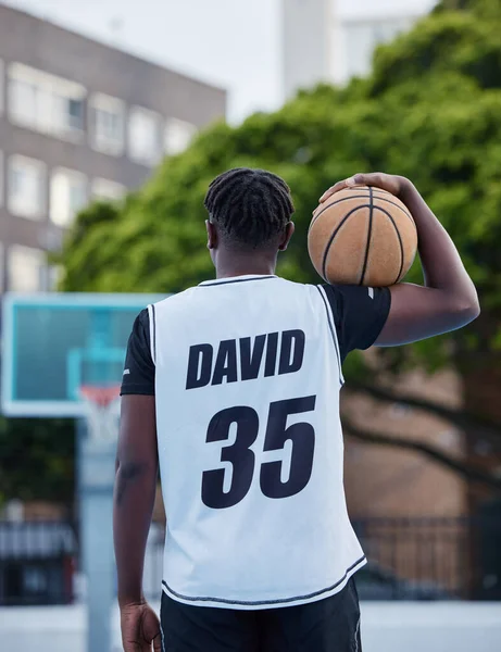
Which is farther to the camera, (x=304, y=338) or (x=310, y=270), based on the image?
(x=310, y=270)

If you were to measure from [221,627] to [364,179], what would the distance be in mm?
1239

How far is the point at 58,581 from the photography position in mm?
26875

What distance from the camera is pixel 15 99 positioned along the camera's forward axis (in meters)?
52.0

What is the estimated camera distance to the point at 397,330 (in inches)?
151

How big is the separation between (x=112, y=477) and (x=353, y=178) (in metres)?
6.03

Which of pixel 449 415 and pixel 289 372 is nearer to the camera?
pixel 289 372

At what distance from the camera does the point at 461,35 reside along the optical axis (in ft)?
84.7

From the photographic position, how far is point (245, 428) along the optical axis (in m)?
3.58

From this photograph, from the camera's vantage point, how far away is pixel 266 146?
25553 millimetres

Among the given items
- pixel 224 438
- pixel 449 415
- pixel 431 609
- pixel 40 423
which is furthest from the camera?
pixel 40 423

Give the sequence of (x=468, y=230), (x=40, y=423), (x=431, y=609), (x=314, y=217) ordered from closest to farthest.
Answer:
(x=314, y=217)
(x=431, y=609)
(x=468, y=230)
(x=40, y=423)

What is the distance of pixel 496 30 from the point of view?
25483mm

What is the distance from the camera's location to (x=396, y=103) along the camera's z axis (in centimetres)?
2518

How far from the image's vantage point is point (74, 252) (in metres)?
34.4

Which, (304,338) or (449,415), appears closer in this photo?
(304,338)

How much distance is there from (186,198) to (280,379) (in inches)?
855

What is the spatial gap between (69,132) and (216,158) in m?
30.3

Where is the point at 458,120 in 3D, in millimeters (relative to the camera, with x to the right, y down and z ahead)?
(2794, -2773, 22451)

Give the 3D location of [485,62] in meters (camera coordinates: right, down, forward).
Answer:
(3.54, -3.97, 25.15)

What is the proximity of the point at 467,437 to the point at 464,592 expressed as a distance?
812 centimetres

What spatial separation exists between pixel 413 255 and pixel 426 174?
19.0 m

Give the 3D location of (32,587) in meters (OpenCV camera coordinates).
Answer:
(-3.55, 4.25, 27.09)
